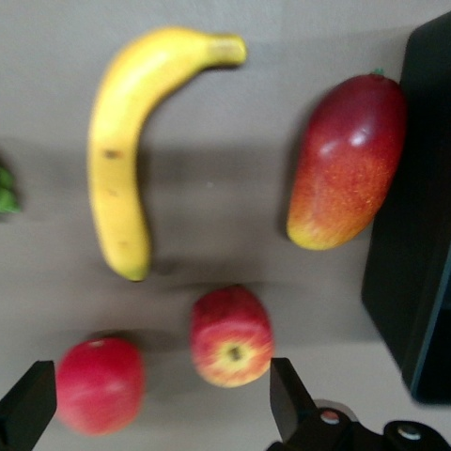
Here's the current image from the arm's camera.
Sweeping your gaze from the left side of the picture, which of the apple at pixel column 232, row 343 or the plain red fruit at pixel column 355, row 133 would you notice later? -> the plain red fruit
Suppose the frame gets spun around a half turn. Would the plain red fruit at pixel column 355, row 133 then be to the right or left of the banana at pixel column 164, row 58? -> left
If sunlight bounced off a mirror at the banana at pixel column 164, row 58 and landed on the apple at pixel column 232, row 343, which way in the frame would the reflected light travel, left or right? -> right
